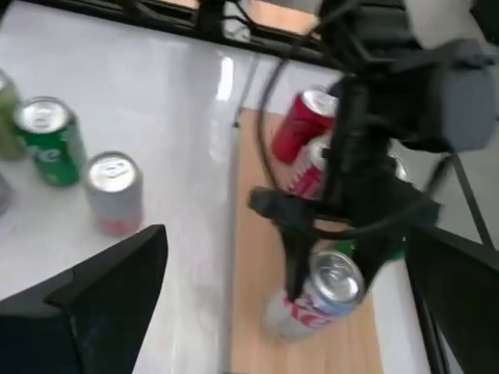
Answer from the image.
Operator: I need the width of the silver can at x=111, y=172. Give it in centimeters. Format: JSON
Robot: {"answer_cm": 5.9}
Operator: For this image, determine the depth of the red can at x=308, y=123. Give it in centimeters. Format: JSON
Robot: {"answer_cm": 45.2}
